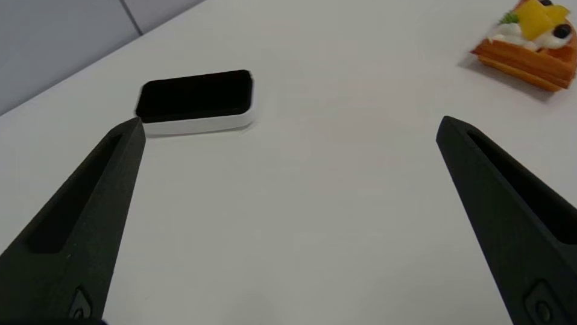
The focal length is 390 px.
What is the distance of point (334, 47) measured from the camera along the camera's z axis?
44.7cm

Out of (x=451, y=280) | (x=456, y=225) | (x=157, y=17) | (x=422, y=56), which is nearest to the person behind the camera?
(x=451, y=280)

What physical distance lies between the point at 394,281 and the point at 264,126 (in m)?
0.19

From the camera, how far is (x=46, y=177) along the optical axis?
16.26 inches

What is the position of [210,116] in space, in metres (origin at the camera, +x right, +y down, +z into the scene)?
(-0.079, -0.047, 0.389)

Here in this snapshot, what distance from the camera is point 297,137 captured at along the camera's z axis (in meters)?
0.39

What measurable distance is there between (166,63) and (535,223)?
474mm

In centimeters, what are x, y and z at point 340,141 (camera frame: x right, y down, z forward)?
(4.9, -2.0, 37.4)

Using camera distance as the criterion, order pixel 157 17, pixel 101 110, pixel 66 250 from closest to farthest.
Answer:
1. pixel 66 250
2. pixel 101 110
3. pixel 157 17

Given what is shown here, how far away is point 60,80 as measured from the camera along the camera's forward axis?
0.51 m

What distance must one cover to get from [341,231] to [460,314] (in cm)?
10.1

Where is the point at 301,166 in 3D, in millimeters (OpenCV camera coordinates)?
(11, 3, 367)

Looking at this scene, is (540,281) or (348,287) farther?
(348,287)

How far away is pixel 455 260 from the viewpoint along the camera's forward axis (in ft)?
0.98

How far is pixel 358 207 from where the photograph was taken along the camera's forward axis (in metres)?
0.33

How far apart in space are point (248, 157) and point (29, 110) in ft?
1.05

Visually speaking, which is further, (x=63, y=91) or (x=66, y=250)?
(x=63, y=91)

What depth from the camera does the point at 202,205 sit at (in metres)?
0.36

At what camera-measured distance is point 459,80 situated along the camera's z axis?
391 millimetres

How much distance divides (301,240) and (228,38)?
29.2 centimetres

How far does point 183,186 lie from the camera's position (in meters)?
0.38

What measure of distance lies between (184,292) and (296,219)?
11.1 centimetres

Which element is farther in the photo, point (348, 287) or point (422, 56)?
point (422, 56)
